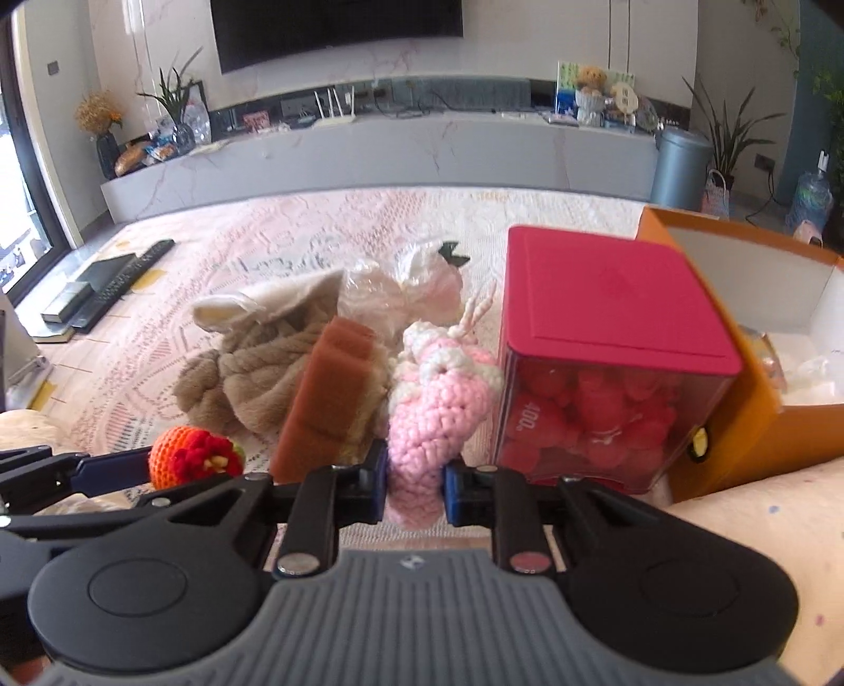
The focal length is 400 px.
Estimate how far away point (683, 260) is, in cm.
20.3
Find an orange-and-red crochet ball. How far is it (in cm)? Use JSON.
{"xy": [185, 453], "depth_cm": 14.0}
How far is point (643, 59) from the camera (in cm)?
125.6
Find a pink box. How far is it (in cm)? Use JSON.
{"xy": [616, 353], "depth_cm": 15.4}
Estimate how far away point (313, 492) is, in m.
0.078
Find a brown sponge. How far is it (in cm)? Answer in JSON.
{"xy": [341, 391], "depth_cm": 16.2}
